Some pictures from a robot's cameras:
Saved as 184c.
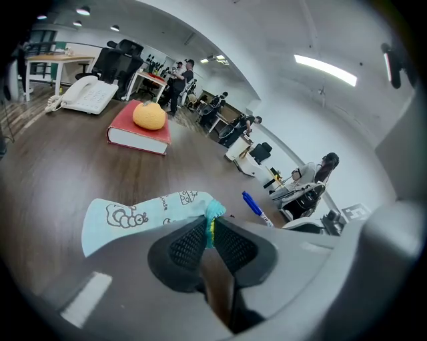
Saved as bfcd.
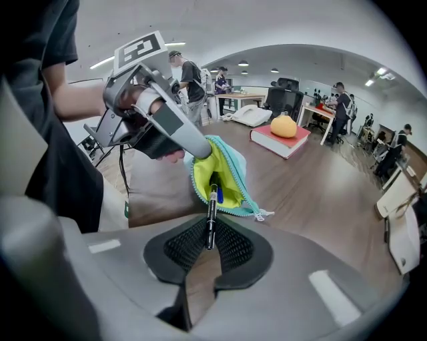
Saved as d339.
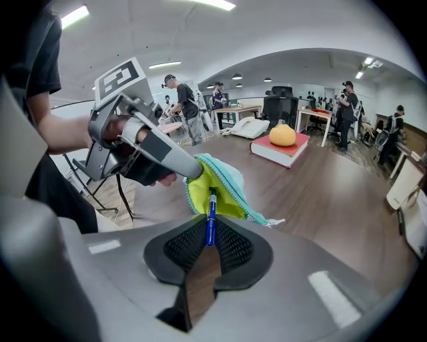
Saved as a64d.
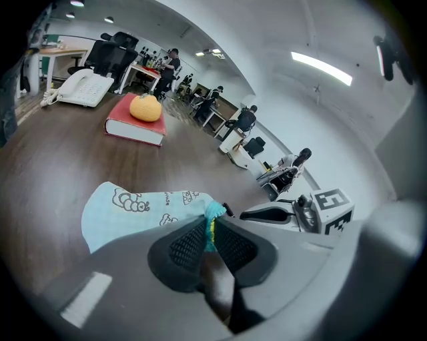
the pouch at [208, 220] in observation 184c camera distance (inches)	4.1
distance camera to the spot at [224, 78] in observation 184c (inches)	166.3
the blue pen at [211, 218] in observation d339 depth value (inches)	4.2
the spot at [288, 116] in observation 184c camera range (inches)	91.1
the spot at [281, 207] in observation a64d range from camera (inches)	6.8
